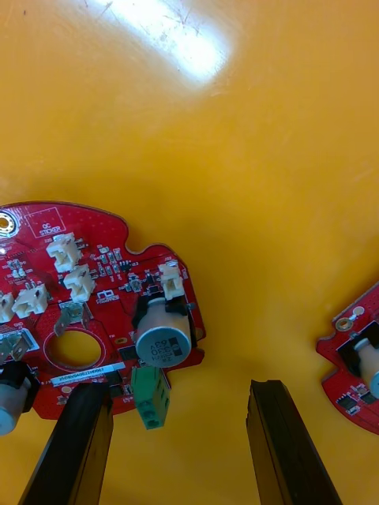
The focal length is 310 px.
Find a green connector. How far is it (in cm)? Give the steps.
Location: (151, 395)
Endpoints: (146, 367), (158, 427)
Size in the image = sqrt((158 - 146)^2 + (427 - 367)^2) = 61 px
Real size ≈ 2.0 cm
Distance from the camera = focal length * real size / size in the image = 310 * 2.0 / 61 = 10.2 cm
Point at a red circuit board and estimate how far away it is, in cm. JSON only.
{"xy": [110, 309], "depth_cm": 10.3}
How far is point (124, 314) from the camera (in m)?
0.103
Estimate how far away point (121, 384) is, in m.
0.118
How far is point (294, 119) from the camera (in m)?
0.093
